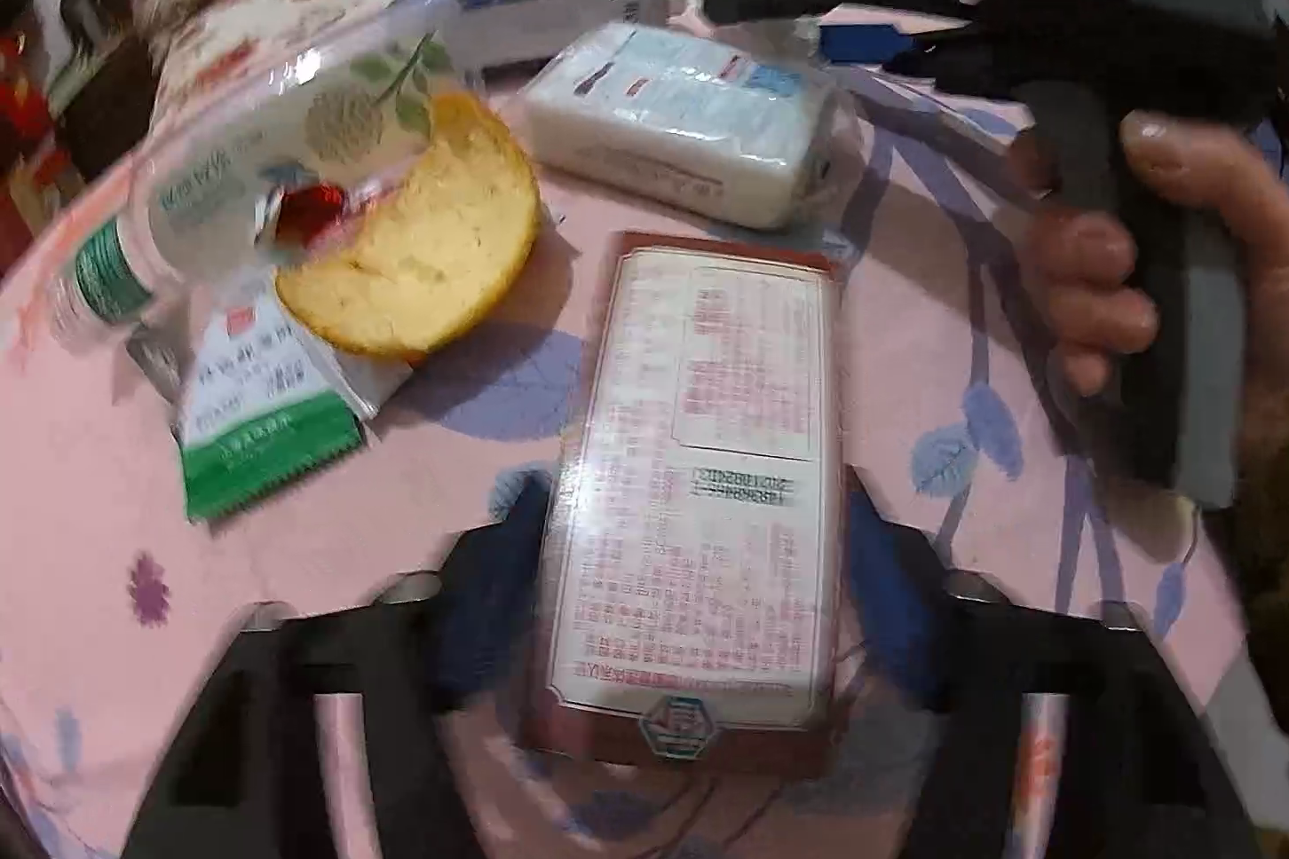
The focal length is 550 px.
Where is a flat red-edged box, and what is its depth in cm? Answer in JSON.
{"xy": [699, 490], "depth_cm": 10.5}
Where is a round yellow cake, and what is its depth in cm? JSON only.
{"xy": [415, 250], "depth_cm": 14.8}
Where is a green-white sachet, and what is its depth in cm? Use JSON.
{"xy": [256, 428], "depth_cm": 11.6}
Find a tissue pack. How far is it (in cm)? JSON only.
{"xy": [691, 135], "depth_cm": 14.8}
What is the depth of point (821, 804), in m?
0.092
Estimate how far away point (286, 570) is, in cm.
10.8
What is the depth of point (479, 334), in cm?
14.8
